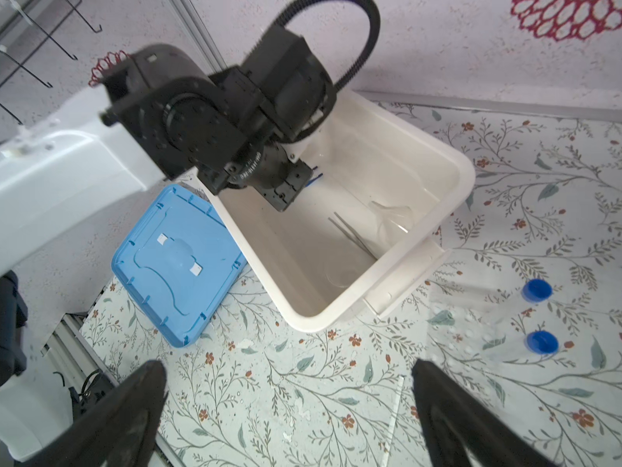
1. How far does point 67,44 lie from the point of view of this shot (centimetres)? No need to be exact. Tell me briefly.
Looks like 46 cm.
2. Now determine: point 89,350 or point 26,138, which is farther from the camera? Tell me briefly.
Point 89,350 is the farther one.
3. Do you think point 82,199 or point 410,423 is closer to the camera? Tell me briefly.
Going with point 82,199.
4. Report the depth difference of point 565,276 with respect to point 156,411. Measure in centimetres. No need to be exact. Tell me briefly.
27 cm.
